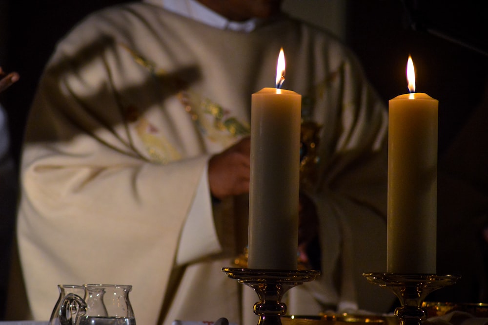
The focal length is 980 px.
[request] Range to the candle holder rim at (x=271, y=274) in m?
[reply] 1.24 m
[request] How far apart, point to point, are the candle holder rim at (x=271, y=274) and point (x=269, y=103) in m?
[reply] 0.22 m
[request] What distance is point (x=269, y=103) from the camera at in m?
[reply] 1.28 m
[request] Please tell me the depth of the candle flame at (x=280, y=69) as seen from the camera. Use m.
[reply] 1.34 m
[request] So how far away from us is the lit candle at (x=275, y=176) in this picture in m?
[reply] 1.27 m
